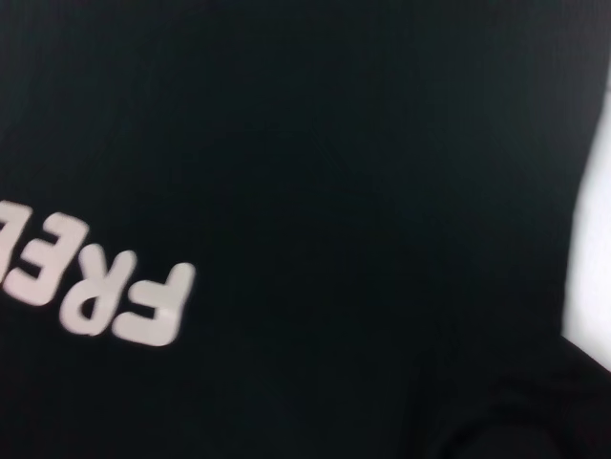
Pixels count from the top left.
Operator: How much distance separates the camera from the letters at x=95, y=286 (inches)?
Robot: 12.7
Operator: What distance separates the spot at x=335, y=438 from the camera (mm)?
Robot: 263
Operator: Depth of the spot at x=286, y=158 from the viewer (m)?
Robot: 0.330
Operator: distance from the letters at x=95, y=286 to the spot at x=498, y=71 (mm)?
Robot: 252
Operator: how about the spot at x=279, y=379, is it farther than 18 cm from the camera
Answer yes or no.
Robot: yes
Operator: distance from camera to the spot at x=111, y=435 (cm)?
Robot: 28.7
